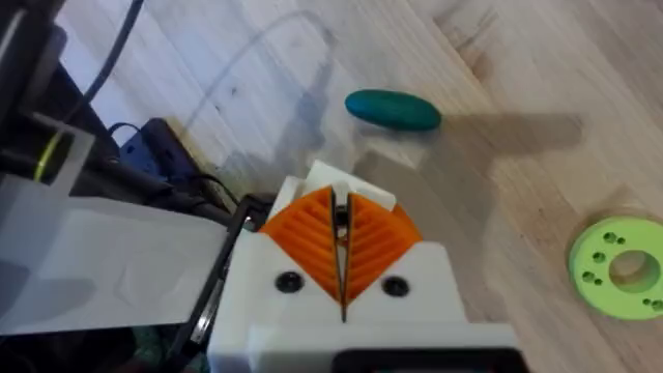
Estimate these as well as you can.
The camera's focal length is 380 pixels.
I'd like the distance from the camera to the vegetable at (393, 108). 34.4 cm
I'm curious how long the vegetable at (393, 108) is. 9.0 cm
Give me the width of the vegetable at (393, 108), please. 3.4 cm
